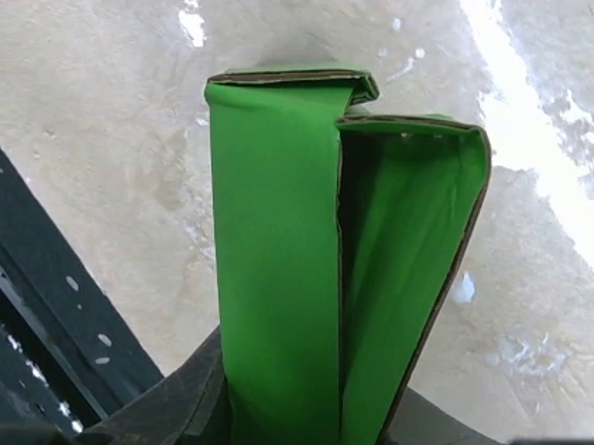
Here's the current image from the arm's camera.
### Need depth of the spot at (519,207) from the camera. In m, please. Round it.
0.17 meters

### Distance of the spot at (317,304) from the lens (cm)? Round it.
9 centimeters

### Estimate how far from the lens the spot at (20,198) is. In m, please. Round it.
0.19 meters

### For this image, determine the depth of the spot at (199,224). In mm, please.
182 millimeters

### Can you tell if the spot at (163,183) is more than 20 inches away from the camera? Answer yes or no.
No

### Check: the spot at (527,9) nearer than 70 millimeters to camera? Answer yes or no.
No

